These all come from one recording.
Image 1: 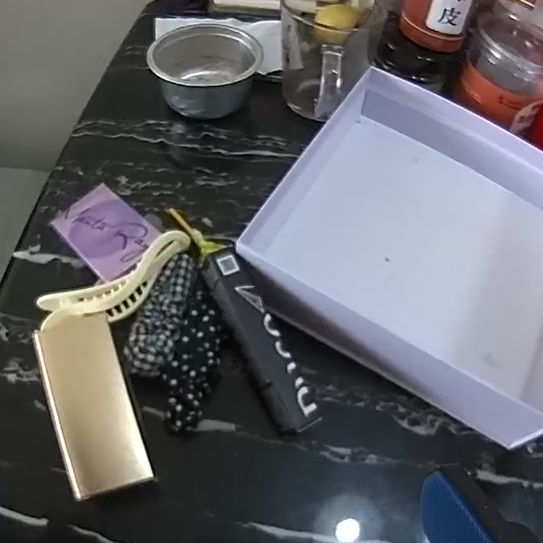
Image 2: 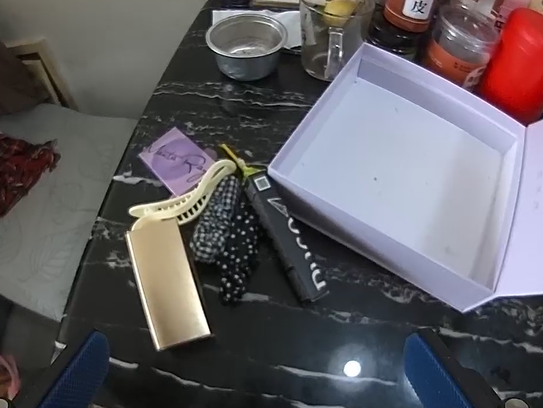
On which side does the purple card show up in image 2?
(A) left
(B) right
A
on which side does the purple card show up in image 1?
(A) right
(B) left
B
